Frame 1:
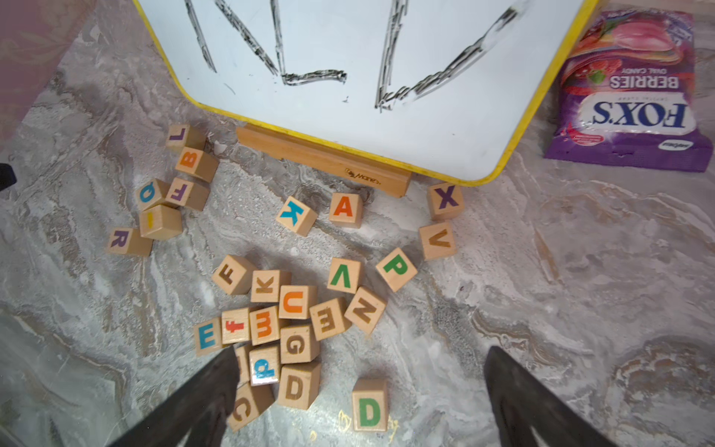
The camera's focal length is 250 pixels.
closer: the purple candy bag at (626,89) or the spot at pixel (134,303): purple candy bag at (626,89)
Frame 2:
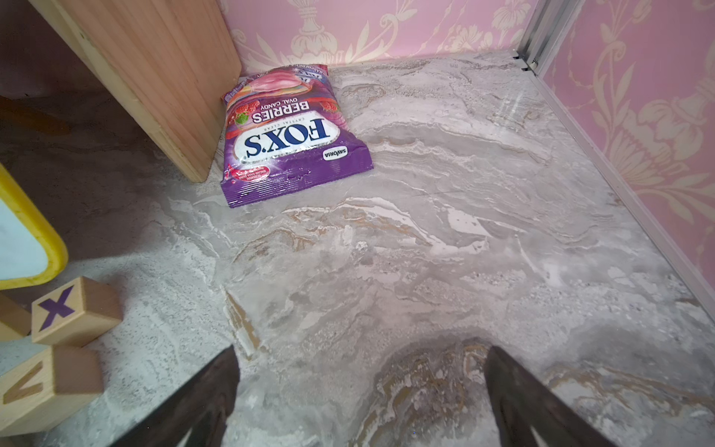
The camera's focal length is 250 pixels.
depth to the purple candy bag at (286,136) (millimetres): 228
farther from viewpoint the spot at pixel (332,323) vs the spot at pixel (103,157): spot at pixel (103,157)
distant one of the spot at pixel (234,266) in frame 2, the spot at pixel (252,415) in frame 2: spot at pixel (234,266) in frame 2
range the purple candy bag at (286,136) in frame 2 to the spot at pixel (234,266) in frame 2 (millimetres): 115
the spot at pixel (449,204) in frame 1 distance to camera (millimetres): 246
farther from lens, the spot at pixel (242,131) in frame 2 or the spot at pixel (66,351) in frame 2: spot at pixel (242,131) in frame 2
